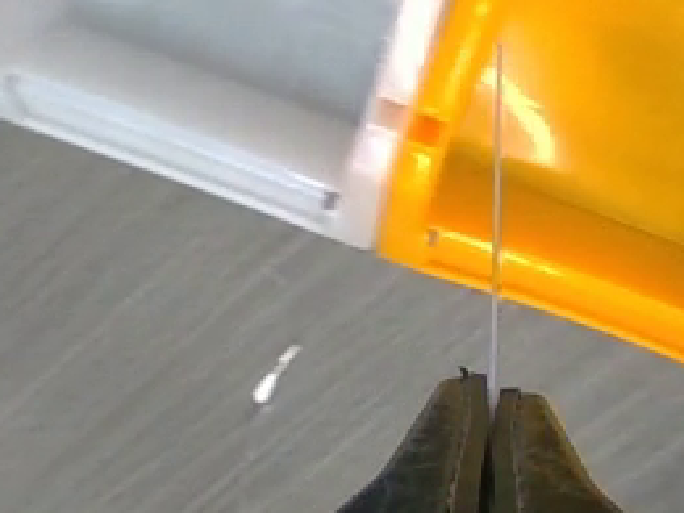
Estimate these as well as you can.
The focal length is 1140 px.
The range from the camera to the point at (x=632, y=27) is 12.8 inches.
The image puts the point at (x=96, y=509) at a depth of 17.0 inches.
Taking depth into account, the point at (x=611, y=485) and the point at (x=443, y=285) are 3.7 inches apart.
